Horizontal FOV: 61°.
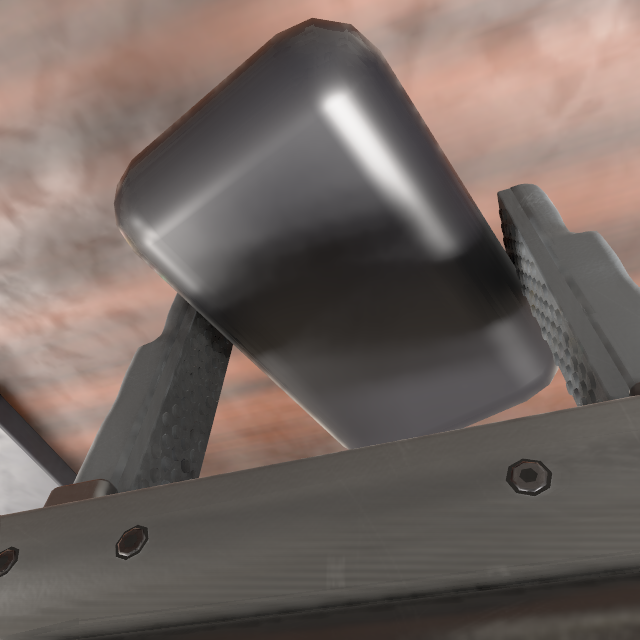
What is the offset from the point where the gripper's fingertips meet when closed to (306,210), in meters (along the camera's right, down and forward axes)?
(-0.013, -0.006, -0.042)

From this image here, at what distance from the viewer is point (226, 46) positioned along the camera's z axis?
233mm

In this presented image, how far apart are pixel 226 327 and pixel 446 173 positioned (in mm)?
63

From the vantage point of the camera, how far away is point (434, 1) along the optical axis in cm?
22.0

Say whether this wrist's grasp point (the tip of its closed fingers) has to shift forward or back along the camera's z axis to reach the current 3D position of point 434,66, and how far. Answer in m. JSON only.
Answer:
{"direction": "forward", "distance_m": 0.082}

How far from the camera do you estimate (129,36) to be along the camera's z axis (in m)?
0.232

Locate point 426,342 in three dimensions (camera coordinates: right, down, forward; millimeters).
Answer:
(26, 5, 132)

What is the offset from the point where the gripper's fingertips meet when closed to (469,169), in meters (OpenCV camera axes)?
(0.063, -0.057, 0.109)

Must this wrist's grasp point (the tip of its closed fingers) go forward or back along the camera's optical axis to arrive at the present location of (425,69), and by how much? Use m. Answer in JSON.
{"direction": "forward", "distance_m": 0.083}

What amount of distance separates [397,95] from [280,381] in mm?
76

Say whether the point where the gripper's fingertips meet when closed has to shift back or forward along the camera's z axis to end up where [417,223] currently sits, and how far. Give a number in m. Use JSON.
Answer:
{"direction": "back", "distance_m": 0.040}

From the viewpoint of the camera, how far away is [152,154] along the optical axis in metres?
0.115

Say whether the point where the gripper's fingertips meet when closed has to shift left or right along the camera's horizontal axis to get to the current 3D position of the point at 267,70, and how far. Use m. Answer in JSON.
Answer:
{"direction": "left", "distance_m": 0.020}

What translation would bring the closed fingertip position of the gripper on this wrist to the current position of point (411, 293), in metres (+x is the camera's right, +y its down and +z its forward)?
(0.011, 0.010, -0.030)

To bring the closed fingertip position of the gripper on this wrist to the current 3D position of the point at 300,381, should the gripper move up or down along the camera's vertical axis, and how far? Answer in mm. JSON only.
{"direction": "down", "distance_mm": 32}

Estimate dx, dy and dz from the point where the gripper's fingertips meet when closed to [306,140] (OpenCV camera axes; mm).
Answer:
(-13, -18, -51)

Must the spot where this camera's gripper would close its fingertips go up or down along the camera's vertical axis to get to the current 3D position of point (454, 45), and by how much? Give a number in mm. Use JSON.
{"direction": "up", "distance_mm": 101}

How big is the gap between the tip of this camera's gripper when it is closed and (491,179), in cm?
14.4

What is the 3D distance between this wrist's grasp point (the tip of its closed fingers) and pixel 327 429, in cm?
5.0

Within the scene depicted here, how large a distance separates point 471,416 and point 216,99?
4.03 inches
